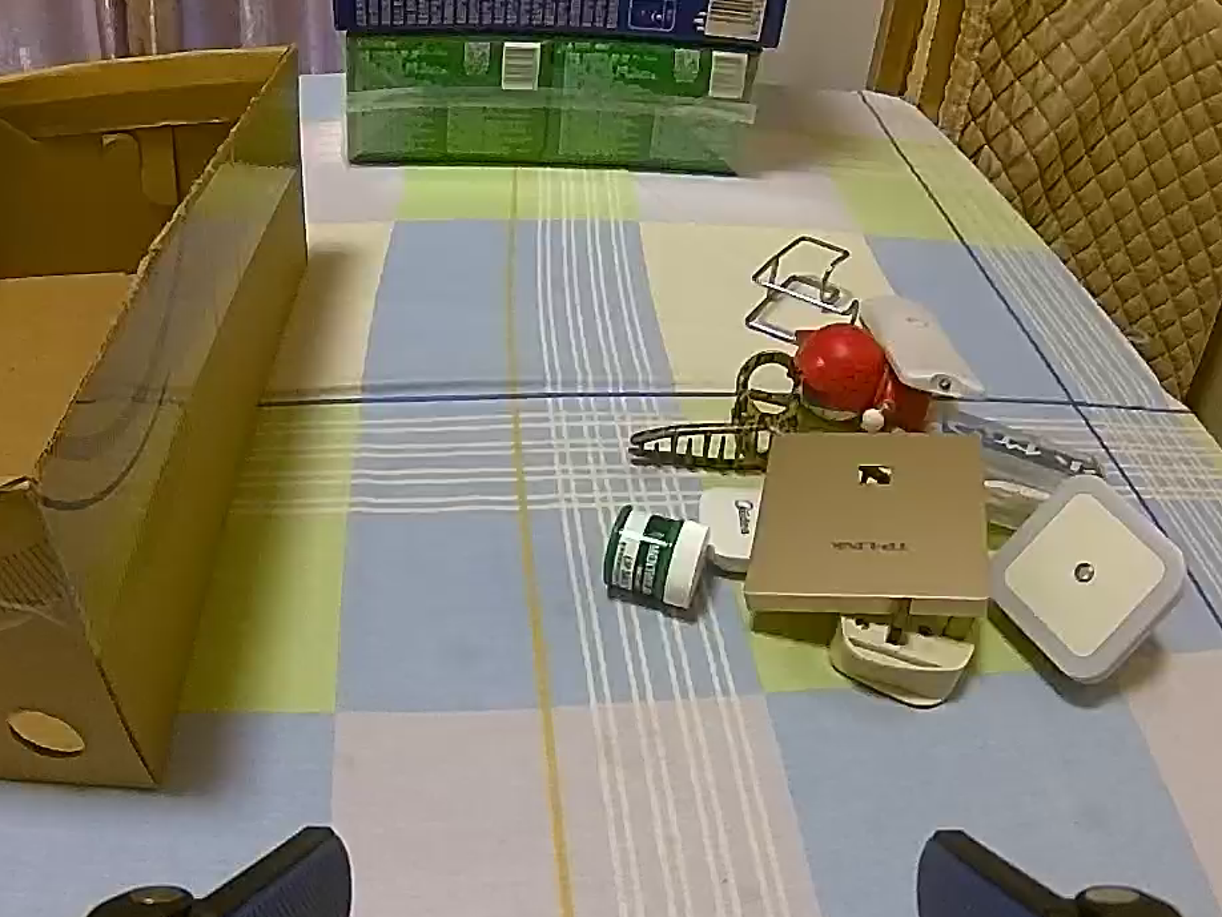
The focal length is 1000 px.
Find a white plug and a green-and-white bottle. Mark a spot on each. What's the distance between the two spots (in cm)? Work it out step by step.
White plug: pixel (899, 662), depth ~ 34.1 cm
Green-and-white bottle: pixel (655, 555), depth ~ 35.4 cm
Difference across the image ~ 9.3 cm
Depth difference = 35.4 - 34.1 = 1.3 cm
Straight-line distance = sqrt(difference across the image**2 + depth difference**2) = sqrt(9.3**2 + 1.3**2) = 9.4 cm
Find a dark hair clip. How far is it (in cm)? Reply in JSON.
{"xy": [702, 445], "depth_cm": 43.7}
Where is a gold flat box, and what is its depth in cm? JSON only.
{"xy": [868, 538], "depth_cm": 35.7}
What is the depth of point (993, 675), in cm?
36.4
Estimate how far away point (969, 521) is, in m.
0.353
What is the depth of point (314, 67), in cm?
143.4
